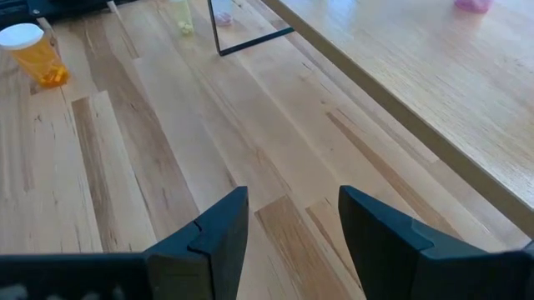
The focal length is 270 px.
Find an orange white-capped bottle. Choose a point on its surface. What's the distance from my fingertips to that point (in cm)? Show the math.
Where the fingertips would meet: at (297, 196), depth ≈ 10.9 cm
Orange white-capped bottle: at (25, 42), depth ≈ 30.8 cm
Ahead = object depth − fingertip depth = 30.8 − 10.9 = 19.9 cm
Right of the fingertips ≈ -29.3 cm
Down from the fingertips ≈ -14.4 cm
Distance = √(ahead² + right² + down²) = √(19.9² + (-29.3)² + (-14.4)²) = 38.2 cm
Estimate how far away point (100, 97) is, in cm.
34.3
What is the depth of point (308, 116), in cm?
32.7
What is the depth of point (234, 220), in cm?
7.8
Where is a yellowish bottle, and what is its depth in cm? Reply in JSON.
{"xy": [186, 17], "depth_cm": 42.5}
